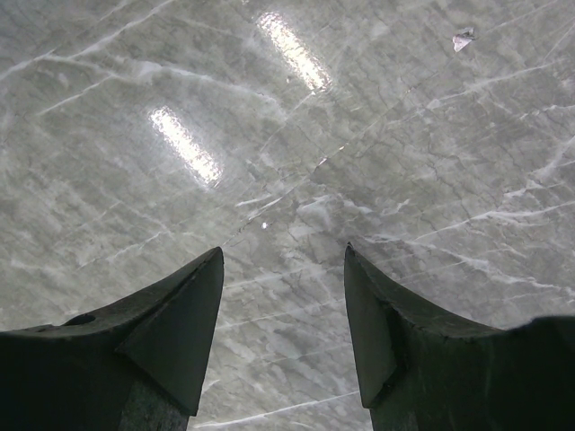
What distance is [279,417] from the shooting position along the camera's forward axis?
267mm

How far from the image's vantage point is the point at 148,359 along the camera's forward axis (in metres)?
0.076

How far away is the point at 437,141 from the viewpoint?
0.214 m

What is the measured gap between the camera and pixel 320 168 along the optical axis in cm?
22.3

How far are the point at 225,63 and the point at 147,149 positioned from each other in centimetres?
7.4

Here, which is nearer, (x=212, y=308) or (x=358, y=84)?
(x=212, y=308)

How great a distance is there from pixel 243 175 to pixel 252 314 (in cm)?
9.8

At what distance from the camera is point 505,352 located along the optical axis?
0.132 ft

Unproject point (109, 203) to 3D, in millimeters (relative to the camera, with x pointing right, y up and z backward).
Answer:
(-126, 7, -239)

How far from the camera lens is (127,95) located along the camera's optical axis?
0.222 m

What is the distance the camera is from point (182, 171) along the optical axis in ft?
0.755

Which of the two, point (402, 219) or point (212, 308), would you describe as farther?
point (402, 219)

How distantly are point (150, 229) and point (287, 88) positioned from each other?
13.1 centimetres

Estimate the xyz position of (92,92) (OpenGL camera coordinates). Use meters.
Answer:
(-0.128, 0.077, -0.223)

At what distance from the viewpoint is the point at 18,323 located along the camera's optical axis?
266 millimetres

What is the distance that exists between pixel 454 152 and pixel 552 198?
6.9 cm

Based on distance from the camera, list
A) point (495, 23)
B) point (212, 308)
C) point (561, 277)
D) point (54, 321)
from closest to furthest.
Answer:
1. point (212, 308)
2. point (495, 23)
3. point (561, 277)
4. point (54, 321)

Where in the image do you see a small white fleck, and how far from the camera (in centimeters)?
[463,38], 20.0 centimeters
